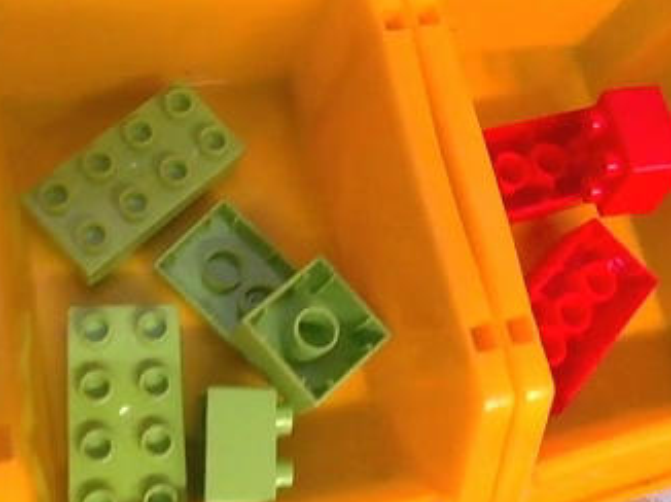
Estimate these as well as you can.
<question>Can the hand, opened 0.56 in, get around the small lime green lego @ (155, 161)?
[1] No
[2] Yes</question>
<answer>[1]</answer>
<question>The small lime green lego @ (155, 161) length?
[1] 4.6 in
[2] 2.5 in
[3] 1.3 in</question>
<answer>[2]</answer>
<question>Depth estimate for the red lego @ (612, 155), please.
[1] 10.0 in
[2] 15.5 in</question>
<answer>[1]</answer>
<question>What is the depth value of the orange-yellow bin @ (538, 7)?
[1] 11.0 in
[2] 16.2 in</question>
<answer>[1]</answer>
